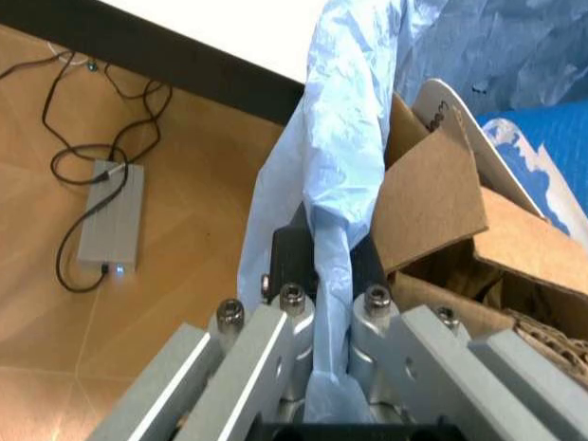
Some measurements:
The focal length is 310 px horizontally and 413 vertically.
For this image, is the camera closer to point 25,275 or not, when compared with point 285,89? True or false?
False
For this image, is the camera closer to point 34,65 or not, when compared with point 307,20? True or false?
False
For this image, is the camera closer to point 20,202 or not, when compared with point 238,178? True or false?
True
